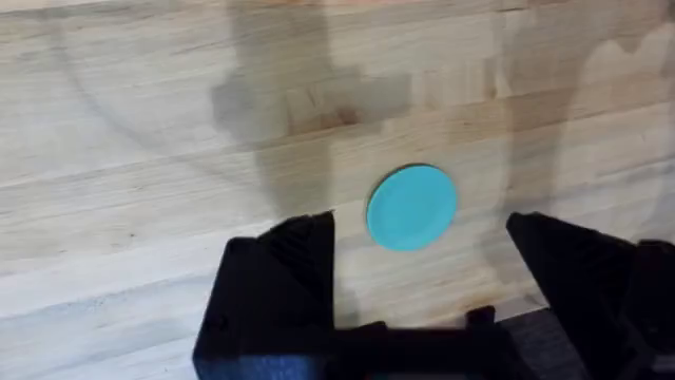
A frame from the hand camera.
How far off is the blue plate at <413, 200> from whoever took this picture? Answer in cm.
46.2 cm or so.

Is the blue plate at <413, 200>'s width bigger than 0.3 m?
no

